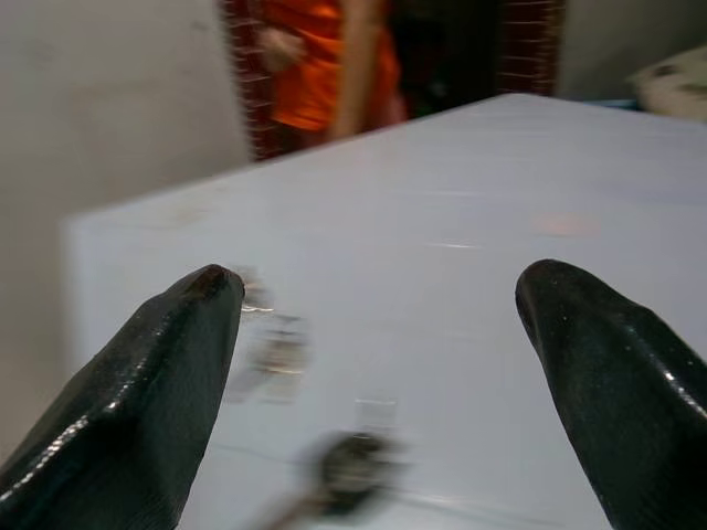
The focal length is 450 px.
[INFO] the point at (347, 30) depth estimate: 32.6 inches.
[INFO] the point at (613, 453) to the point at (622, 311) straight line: 0.9 inches.
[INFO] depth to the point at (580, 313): 3.1 inches.
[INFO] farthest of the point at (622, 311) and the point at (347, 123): The point at (347, 123).
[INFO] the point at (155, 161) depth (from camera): 35.4 inches.
